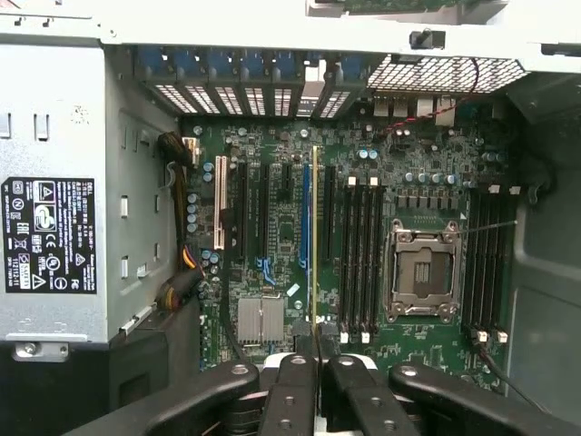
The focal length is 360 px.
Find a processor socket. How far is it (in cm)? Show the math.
Pixel: (422, 259)
Opposite edges: (420, 315), (423, 231)
Apparent span = √((423 − 420)² + (315 − 231)²) = 84 px
Physical span ≈ 8.3 cm
Distance from the camera = focal length × physical span / apparent span = 360 × 8.3 / 84 = 35.6 cm
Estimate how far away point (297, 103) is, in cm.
28.3
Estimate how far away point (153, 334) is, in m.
0.227
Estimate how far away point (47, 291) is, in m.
0.198
